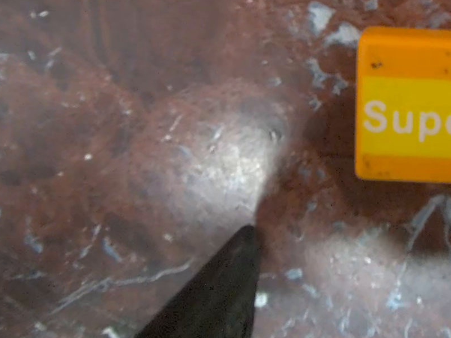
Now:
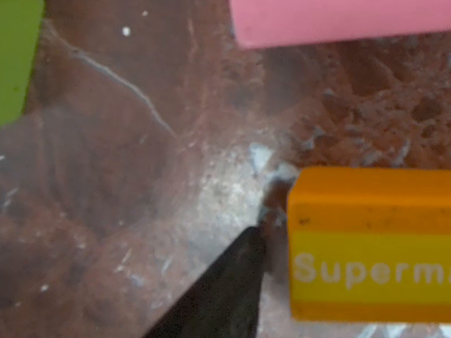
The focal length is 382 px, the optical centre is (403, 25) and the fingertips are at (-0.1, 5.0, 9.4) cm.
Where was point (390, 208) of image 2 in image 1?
out of view
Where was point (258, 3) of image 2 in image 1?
out of view
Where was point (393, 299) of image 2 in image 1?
out of view
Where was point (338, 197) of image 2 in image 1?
[413, 41]
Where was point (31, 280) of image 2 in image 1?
[74, 148]
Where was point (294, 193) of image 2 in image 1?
[365, 39]
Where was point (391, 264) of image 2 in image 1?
out of view
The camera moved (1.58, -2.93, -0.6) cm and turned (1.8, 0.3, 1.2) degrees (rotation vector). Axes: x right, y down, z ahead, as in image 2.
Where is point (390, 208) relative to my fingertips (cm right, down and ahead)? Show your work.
Same point in image 1: out of view, so can't triangulate
Depth by eye ≈ 8.1 cm
Right of the camera ≈ -0.3 cm
Down from the camera ≈ 3.6 cm
Offset = (right, down, depth) - fingertips = (-0.3, 3.6, 8.1) - (-0.1, 5.0, 9.4) = (-0.2, -1.4, -1.3) cm
Would the fingertips close on that exact spot? no
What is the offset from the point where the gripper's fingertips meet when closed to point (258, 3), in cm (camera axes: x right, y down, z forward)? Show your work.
Same point in image 1: out of view, so can't triangulate
Depth by eye ≈ 7.6 cm
Right of the camera = (x - centre x) · depth / focal length = (258 - 403) · 7.6 / 382 = -2.9 cm
Down from the camera = (y - centre y) · depth / focal length = (3 - 25) · 7.6 / 382 = -0.4 cm
Offset = (right, down, depth) - fingertips = (-2.9, -0.4, 7.6) - (-0.1, 5.0, 9.4) = (-2.8, -5.4, -1.8) cm
Would the fingertips close on that exact spot? no
